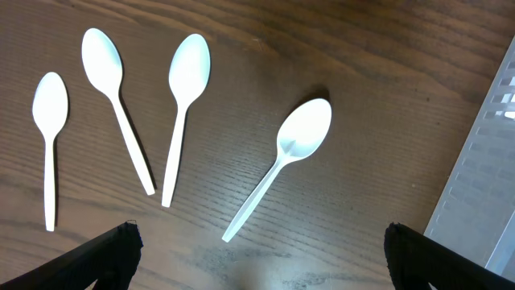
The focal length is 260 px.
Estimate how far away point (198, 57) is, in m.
0.237
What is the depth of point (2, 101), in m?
0.268
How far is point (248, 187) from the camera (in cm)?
25.4
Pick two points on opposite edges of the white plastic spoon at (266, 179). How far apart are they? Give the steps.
Physical size ≈ 16.8 cm
Opposite edges: (223, 238), (326, 100)
Size in the image = √((326 - 223)² + (238 - 100)²) = 172 px
